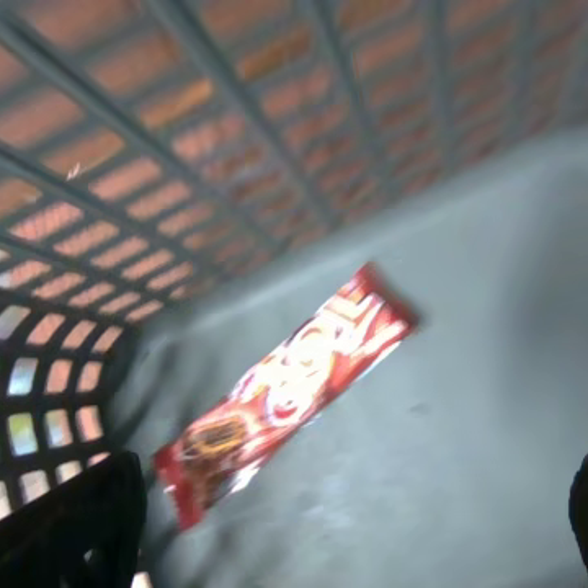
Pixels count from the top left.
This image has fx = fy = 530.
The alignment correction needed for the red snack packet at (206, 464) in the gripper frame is 81 mm to the left and 142 mm down.
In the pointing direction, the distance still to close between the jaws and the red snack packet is 151 mm.
